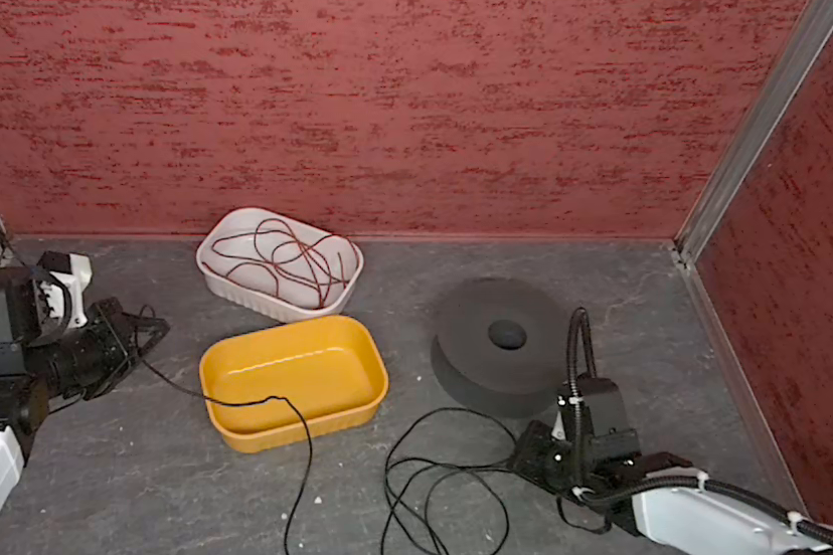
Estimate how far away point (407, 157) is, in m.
1.13
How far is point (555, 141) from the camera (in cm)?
111.0
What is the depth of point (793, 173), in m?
1.03
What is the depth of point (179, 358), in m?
1.09
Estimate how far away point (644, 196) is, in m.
1.20
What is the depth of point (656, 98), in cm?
105.2
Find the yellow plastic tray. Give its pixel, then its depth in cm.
(332, 372), 106.8 cm
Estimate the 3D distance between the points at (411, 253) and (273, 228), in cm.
24.0
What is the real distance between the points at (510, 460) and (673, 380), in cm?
36.7
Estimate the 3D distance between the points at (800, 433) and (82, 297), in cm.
96.2
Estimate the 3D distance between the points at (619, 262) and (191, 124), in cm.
73.0
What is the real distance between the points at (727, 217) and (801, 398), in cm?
32.3
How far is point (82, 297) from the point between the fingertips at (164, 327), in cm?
10.5
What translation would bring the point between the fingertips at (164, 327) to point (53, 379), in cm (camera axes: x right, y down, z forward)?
-7.3, 4.5, -13.7
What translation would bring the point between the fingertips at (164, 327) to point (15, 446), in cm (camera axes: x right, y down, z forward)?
-6.6, 8.6, -24.1
